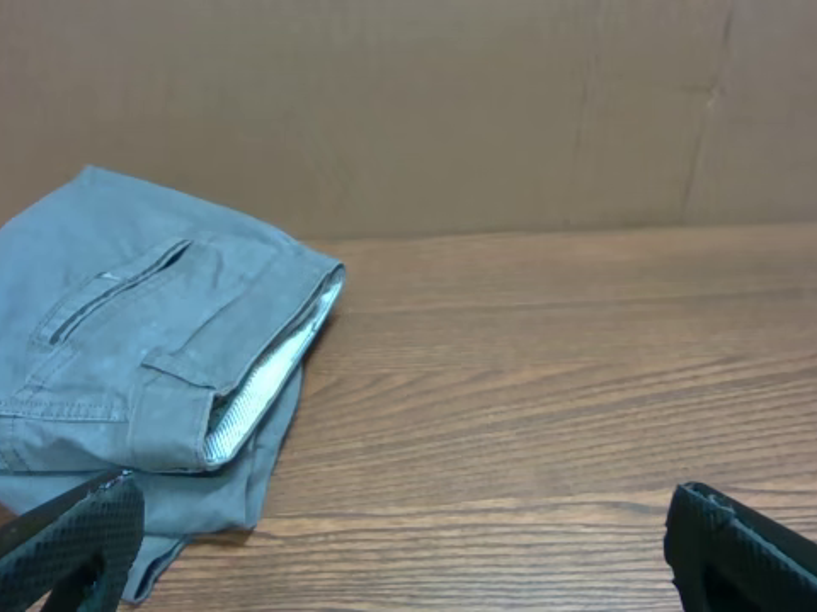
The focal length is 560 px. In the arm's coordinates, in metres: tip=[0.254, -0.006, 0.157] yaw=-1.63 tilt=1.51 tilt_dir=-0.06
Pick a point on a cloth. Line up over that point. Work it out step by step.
Cloth: at (91, 349)
Going straight down, the gripper lands: below the image
Offset right in the image ≈ -0.175 m
Offset up in the image ≈ 0.186 m
Image right, in the arm's axes = (cos(yaw), sin(yaw)) = (cos(-1.63), sin(-1.63)) = (-0.059, -0.998)
Image up, in the arm's axes = (-sin(yaw), cos(yaw)) = (0.998, -0.059)
Move = offset right · image right + offset up · image up = -0.175 · (-0.059, -0.998) + 0.186 · (0.998, -0.059) = (0.196, 0.164) m
Target = tip + move = (0.254, -0.006) + (0.196, 0.164) = (0.450, 0.158) m
Distance to move = √(0.196² + 0.164²) = 0.256 m
Lined up before moving (within 0.02 m)? 0.256 ≥ 0.02, so no
